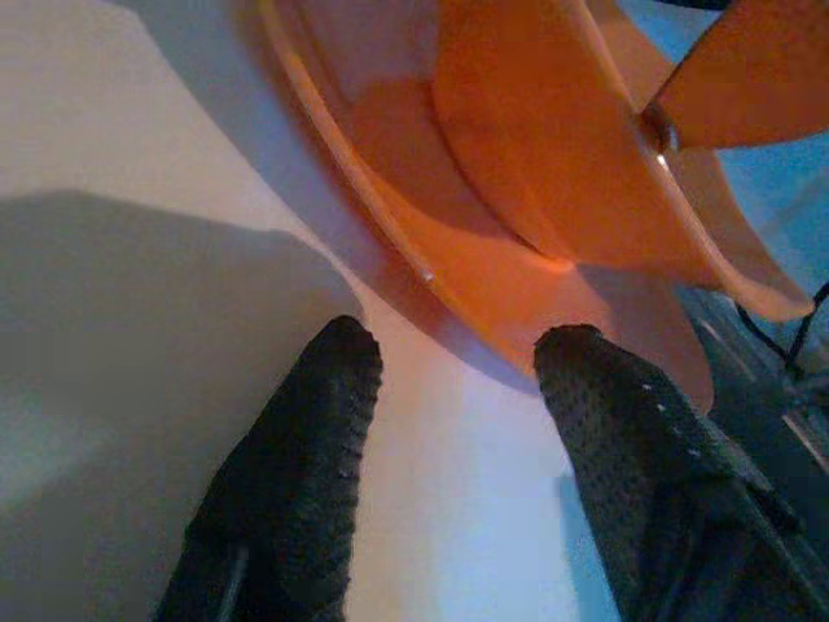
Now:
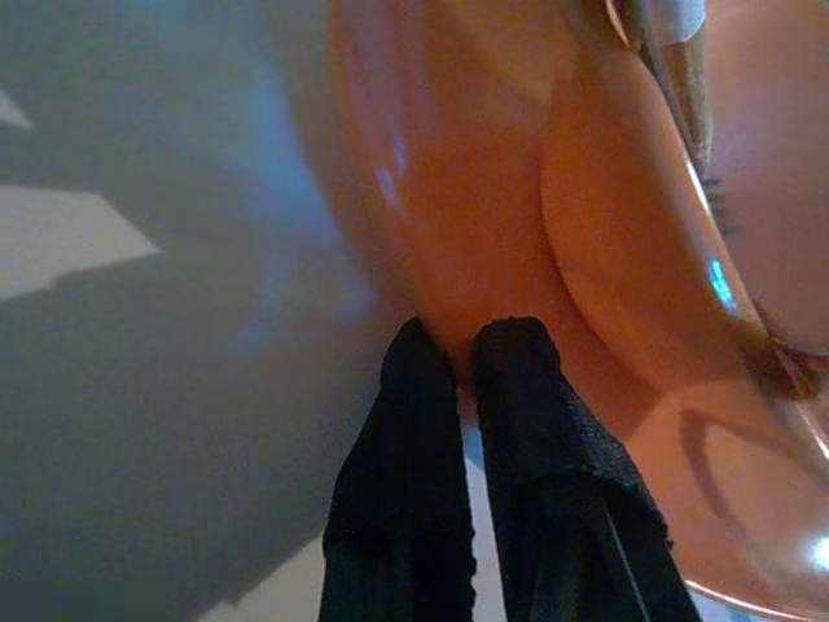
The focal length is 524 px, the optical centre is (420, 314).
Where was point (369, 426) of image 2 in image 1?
on the gripper
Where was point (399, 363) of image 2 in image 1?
on the gripper
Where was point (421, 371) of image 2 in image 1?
on the gripper
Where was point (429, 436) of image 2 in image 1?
on the gripper
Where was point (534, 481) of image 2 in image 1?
on the gripper
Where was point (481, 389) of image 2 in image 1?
on the gripper
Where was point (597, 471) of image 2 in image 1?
on the gripper
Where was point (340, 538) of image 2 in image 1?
on the gripper
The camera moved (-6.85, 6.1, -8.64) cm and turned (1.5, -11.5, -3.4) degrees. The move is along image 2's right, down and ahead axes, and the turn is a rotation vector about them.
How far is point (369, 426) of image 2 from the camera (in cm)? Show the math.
Match in image 1: it moves with the camera, so can't triangulate
Depth by eye ≈ 7.2 cm
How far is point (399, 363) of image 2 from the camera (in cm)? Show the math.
Match in image 1: it moves with the camera, so can't triangulate
Depth by eye ≈ 8.2 cm
